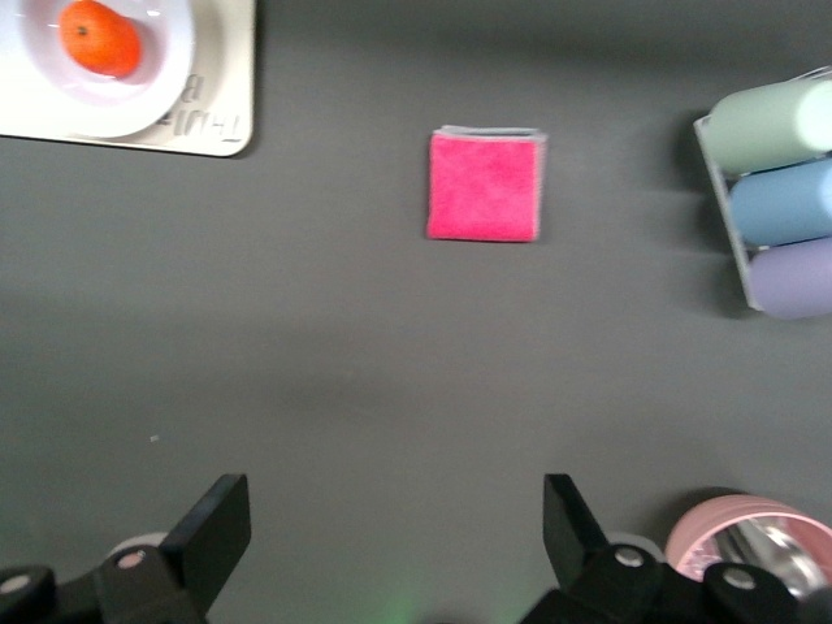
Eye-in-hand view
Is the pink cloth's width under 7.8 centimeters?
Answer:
No
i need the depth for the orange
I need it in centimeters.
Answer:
50.5
